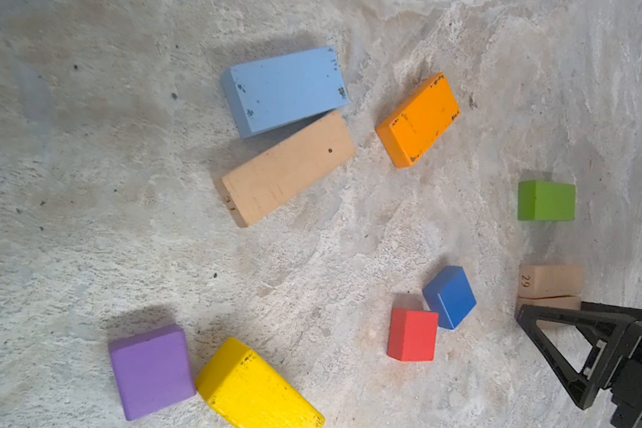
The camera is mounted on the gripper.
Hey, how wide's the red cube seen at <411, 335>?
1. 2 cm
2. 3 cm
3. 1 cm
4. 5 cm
2
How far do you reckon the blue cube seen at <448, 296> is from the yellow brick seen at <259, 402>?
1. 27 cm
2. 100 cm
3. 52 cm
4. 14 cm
4
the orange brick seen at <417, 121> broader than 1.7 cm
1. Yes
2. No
1
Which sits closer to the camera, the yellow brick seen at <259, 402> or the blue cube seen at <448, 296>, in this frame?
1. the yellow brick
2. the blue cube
1
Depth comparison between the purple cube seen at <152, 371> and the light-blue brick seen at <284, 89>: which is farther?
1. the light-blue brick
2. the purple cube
1
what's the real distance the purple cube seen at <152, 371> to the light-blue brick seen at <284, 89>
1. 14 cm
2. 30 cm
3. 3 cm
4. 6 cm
1
